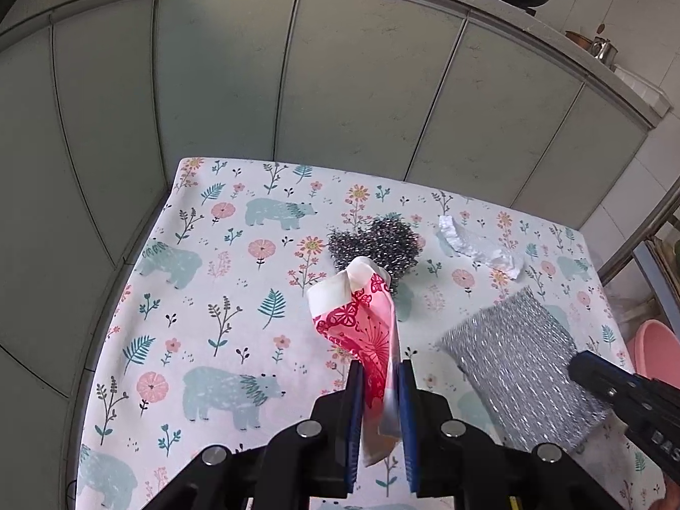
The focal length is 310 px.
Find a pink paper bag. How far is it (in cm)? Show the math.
Pixel: (352, 306)
Opposite edges: (343, 270), (394, 444)
Apparent span = sqrt((394 - 343)**2 + (444 - 270)**2) = 181 px
Actual span ~ 7.7 cm
Distance from the camera = focal length * actual span / apparent span = 310 * 7.7 / 181 = 13.2 cm
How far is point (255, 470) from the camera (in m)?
0.065
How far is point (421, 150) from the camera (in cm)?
82.6
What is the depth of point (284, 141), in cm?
76.7
